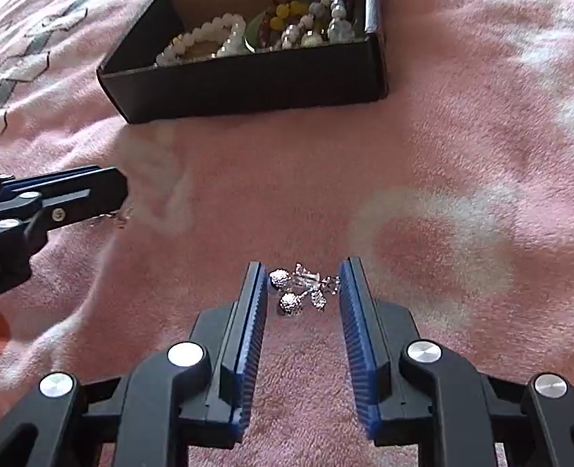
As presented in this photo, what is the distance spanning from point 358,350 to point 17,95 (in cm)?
34.8

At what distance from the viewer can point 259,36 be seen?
228 mm

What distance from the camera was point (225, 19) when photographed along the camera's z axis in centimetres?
24.0

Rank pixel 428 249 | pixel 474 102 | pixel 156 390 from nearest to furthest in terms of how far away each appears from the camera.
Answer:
pixel 156 390, pixel 428 249, pixel 474 102

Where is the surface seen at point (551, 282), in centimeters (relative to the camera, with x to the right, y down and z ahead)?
(8.9, 2.0, 12.4)

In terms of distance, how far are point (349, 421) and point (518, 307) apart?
67 millimetres

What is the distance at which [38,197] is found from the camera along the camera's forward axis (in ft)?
0.434

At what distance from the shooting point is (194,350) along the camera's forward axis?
8.5 cm

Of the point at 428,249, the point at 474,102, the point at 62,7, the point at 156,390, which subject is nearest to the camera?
the point at 156,390

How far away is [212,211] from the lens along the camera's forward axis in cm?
18.4

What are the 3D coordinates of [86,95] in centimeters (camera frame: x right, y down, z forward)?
(-14.0, -9.0, 25.8)

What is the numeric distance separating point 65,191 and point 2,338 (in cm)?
10.5

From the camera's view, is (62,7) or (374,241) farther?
(62,7)

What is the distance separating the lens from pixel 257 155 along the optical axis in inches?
7.43

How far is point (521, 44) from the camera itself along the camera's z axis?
179 millimetres

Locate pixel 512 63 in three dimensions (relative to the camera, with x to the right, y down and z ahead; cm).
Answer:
(11.1, -7.9, 17.4)

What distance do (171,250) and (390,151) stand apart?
10.3 centimetres

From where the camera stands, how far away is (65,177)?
0.155 meters

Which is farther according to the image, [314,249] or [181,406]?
[314,249]

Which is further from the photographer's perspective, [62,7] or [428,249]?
[62,7]

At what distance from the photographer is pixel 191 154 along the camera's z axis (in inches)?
7.91

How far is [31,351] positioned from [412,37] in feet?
0.833

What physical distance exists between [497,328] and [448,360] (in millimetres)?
58
